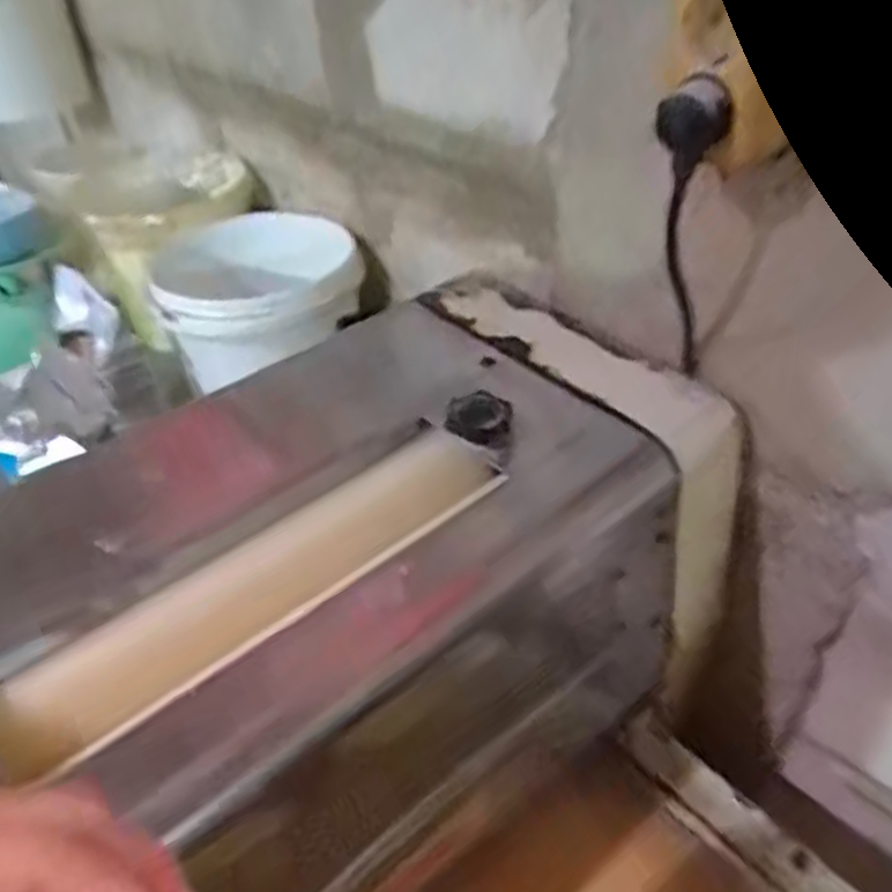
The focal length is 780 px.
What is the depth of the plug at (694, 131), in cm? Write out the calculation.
Edge pixels: (727, 87), (666, 148)
Actual size ≈ 4.6 cm
Apparent size = √((727 − 666)² + (148 − 87)²) = 86 px
Depth = focal length × actual size ÷ apparent size = 780 × 4.6 ÷ 86 = 41.7 cm
